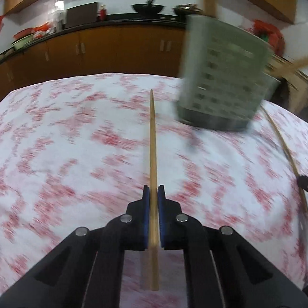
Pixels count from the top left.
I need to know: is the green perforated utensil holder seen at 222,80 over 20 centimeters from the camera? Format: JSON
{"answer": false}

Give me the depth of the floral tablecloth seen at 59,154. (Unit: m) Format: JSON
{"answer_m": 0.145}

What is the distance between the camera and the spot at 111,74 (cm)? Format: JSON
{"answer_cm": 28.2}

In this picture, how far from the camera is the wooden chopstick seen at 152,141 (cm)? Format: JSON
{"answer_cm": 16.0}

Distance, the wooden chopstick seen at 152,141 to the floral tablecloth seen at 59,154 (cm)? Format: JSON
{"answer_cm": 11.2}

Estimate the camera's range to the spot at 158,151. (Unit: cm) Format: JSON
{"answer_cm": 16.1}

